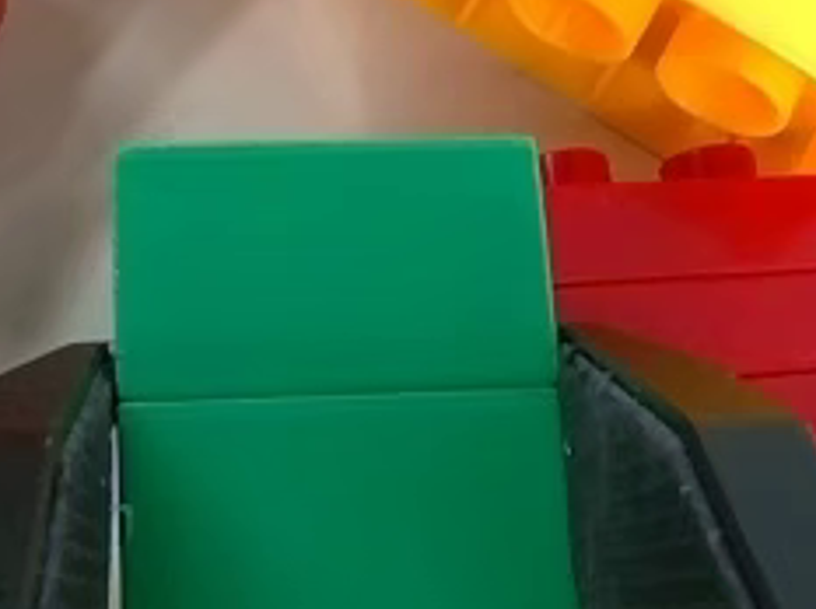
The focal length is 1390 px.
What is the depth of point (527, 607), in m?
0.093
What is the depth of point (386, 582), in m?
0.093
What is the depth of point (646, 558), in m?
0.078
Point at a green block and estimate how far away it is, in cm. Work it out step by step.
Location: (281, 267)
Edges: (117, 275), (544, 261)
Size in the image = √((544 - 117)² + (275 - 261)²) = 427 px
True size ≈ 3.0 cm
Distance = focal length × true size / size in the image = 1390 × 3.0 / 427 = 9.8 cm
